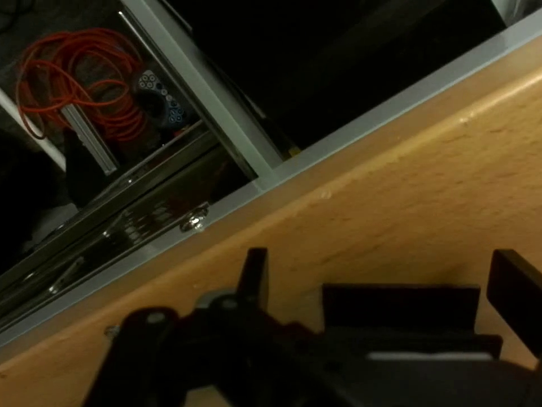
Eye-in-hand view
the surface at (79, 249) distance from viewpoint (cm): 47.3
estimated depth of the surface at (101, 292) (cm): 27.3
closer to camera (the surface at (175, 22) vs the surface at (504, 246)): surface at (504, 246)
